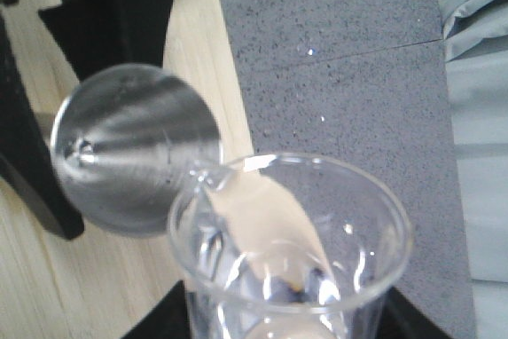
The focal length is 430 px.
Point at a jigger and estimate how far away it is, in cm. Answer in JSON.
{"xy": [135, 129], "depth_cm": 11.8}
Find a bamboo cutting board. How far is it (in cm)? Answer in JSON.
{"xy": [74, 295], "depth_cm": 23.2}
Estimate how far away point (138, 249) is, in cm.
25.6
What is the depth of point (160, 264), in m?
0.266
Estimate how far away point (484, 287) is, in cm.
59.7
